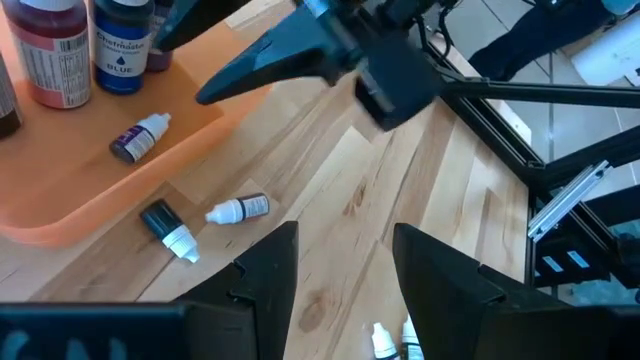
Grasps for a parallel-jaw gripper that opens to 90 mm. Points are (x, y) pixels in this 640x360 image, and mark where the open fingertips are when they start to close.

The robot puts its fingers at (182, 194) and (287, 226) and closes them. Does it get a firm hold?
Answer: No

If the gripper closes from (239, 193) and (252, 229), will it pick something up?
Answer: Yes

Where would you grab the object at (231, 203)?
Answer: [[227, 190], [243, 236]]

